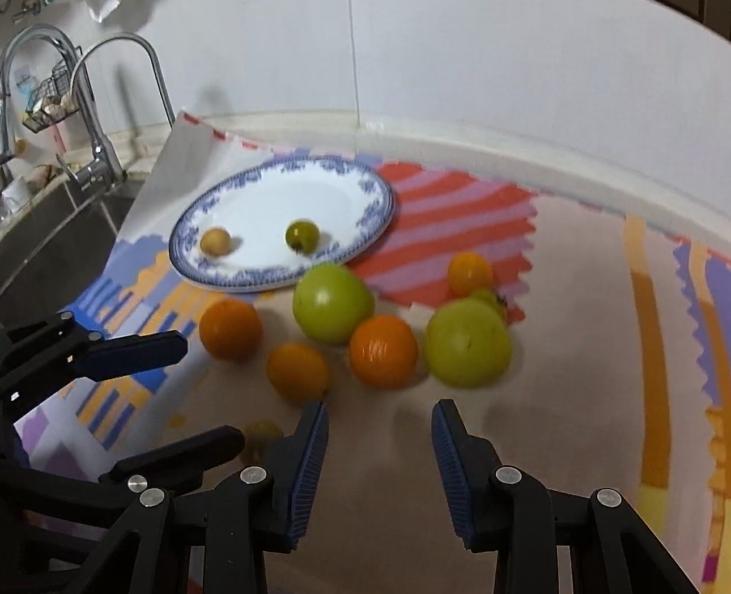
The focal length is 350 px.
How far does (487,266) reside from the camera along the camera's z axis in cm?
22.4

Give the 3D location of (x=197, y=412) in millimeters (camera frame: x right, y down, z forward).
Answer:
(-106, 71, 191)

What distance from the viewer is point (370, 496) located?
0.505 feet

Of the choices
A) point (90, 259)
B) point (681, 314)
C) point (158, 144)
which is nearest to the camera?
point (681, 314)

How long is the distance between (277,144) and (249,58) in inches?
5.13

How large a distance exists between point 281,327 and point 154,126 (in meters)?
0.560

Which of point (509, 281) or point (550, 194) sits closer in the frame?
point (509, 281)

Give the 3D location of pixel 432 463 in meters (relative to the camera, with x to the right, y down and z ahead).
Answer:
(0.034, 0.085, 0.163)

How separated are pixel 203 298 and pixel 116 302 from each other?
10.4 cm

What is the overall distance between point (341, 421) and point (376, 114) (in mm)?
327

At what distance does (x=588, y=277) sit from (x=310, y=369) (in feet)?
0.751

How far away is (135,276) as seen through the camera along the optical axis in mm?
291

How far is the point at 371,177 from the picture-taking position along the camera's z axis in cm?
34.6

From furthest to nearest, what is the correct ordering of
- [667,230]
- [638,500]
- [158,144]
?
[158,144] > [667,230] > [638,500]

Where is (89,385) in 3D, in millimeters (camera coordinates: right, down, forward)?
(-220, 66, 206)

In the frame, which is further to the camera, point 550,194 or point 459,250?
point 550,194

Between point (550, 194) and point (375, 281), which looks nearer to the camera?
point (375, 281)

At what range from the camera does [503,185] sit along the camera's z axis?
0.326 metres

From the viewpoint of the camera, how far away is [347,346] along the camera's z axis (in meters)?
0.217

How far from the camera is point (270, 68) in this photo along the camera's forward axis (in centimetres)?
35.9

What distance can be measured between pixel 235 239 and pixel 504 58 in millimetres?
307

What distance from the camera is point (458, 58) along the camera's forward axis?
27.3 cm

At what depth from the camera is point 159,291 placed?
27.1cm
